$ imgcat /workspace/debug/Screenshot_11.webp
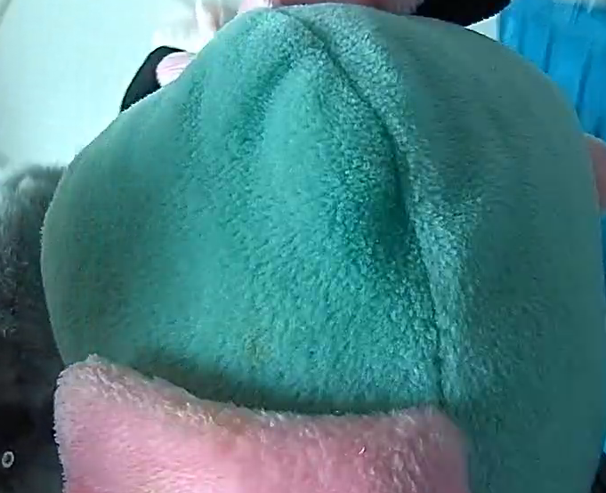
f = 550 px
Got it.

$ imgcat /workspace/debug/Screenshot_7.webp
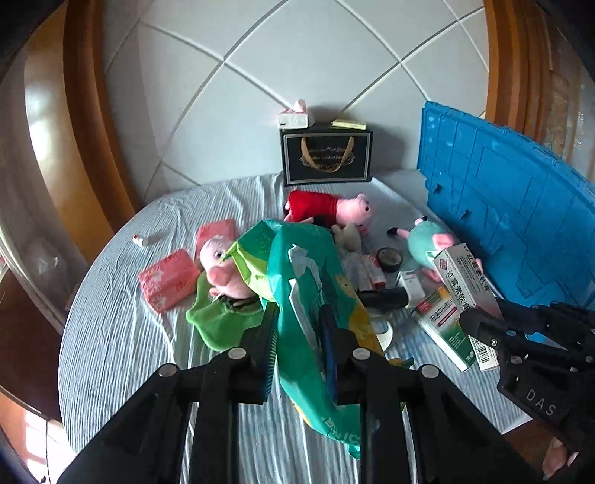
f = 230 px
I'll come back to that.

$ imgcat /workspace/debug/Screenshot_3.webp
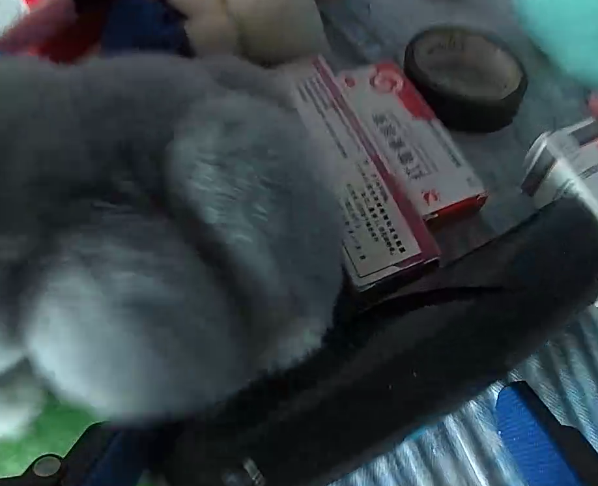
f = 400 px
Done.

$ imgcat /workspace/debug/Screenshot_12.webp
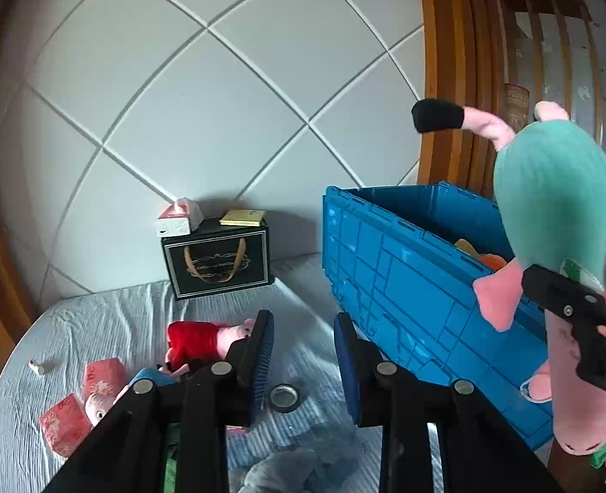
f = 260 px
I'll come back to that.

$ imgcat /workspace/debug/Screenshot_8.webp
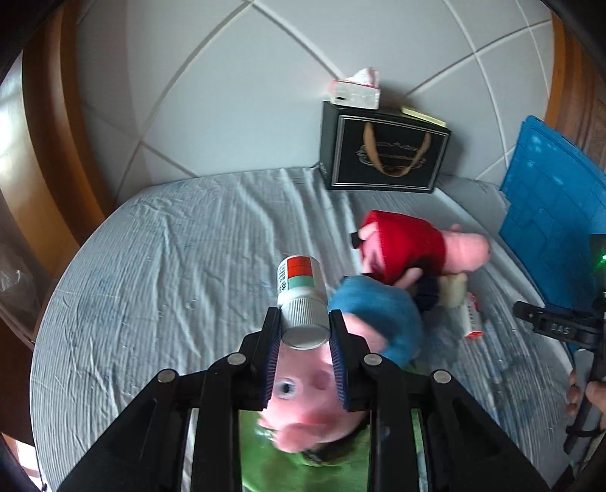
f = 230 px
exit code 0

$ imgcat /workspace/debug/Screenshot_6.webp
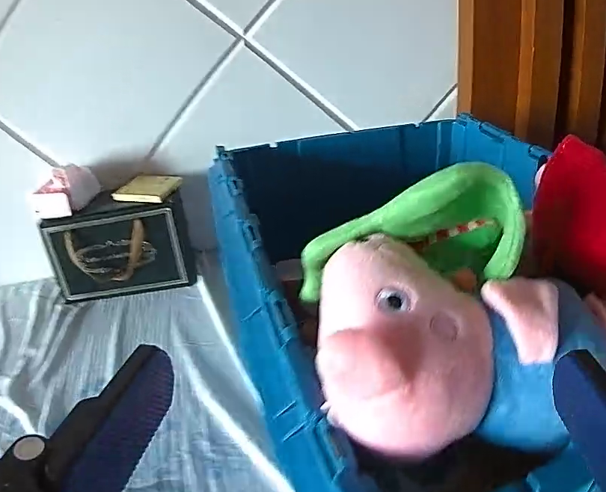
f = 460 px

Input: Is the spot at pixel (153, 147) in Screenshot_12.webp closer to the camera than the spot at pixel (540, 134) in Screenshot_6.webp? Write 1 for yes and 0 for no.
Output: 1
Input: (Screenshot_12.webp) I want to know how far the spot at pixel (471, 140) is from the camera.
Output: 30.8 inches.
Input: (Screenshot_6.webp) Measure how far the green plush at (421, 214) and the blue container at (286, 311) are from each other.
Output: 4.8 inches.
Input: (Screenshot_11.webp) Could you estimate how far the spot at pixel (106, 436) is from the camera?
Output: 2.5 inches.
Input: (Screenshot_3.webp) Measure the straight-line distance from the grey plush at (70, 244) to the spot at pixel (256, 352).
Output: 1.7 inches.
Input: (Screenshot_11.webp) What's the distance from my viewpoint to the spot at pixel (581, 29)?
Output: 12.1 inches.
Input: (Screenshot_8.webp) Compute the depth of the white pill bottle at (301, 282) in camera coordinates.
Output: 4.4 inches.
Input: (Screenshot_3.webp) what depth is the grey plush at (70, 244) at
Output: 2.5 inches.
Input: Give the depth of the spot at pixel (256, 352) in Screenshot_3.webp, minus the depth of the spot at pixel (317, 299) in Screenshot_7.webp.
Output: -1.7 inches.
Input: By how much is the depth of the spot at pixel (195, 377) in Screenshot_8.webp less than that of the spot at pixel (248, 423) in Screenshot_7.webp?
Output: 6.3 inches.
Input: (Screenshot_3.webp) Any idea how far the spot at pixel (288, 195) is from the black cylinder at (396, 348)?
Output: 1.7 inches.
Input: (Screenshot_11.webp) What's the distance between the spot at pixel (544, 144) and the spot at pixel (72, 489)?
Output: 3.1 inches.
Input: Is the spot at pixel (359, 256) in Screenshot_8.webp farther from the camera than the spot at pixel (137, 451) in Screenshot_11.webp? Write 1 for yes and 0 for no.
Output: 1
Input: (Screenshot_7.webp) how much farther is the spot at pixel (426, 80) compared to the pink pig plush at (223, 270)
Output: 9.4 inches.
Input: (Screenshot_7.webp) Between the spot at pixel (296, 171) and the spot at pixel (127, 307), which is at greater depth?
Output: The spot at pixel (296, 171).
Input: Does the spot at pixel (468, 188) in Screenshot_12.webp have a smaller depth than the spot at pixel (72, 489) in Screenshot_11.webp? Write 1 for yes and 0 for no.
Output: 0
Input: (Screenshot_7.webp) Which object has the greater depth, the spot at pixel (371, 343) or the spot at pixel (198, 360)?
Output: The spot at pixel (198, 360).
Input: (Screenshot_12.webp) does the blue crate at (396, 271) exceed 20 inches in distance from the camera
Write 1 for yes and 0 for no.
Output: 0
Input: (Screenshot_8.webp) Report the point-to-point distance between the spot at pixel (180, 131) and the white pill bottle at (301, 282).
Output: 20.7 inches.
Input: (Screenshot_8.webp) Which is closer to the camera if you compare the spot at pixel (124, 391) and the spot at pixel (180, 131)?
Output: The spot at pixel (124, 391).
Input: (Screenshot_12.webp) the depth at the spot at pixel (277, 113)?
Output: 26.0 inches.
